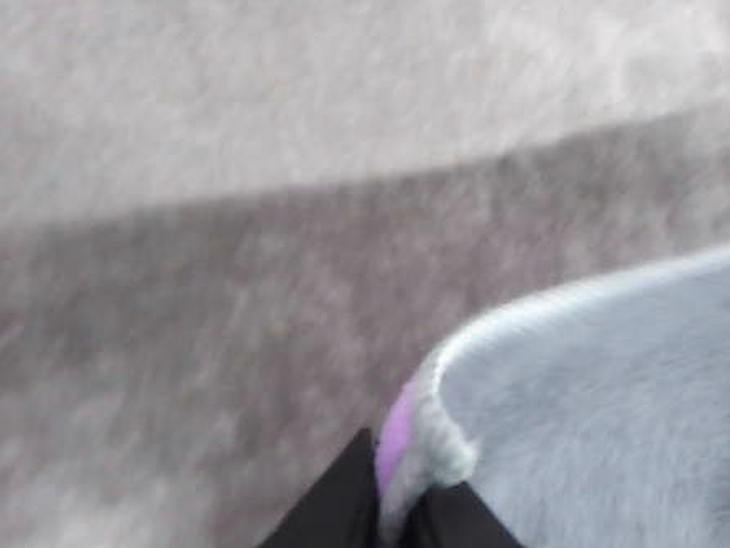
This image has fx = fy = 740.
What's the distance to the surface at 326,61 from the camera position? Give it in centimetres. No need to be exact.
17 centimetres
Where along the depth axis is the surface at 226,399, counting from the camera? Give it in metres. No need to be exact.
0.15 metres
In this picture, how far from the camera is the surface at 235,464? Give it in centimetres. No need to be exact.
16 centimetres
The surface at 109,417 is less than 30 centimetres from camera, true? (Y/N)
Y
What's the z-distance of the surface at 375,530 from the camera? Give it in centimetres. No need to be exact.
11 centimetres
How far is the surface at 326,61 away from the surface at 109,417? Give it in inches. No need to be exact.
4 inches
